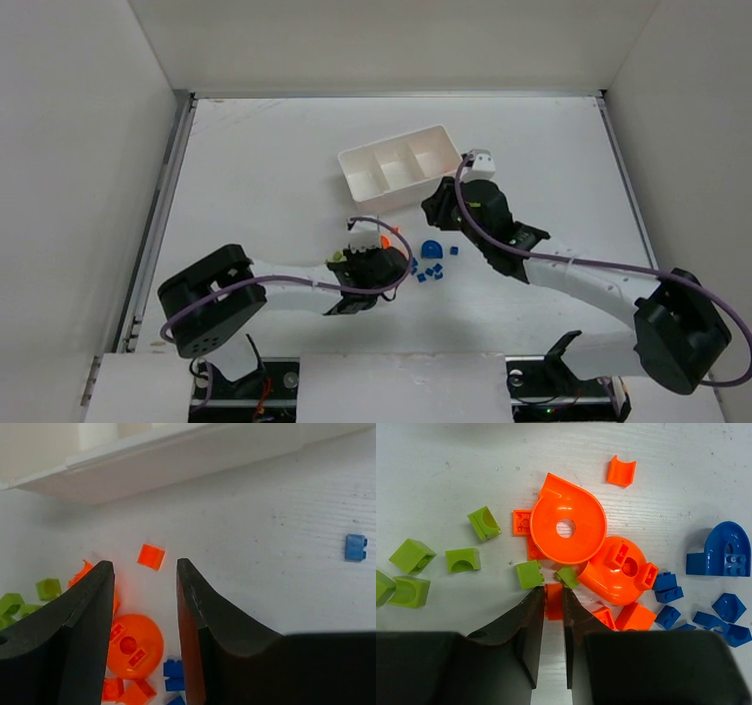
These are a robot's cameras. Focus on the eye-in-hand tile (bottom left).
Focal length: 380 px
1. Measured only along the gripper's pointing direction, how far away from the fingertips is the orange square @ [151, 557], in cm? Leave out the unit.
8.6
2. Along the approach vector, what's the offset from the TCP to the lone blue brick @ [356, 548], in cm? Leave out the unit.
5.6
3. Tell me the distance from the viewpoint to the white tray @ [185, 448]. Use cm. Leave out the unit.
23.1
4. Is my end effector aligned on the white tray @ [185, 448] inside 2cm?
nope
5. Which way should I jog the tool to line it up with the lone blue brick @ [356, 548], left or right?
right
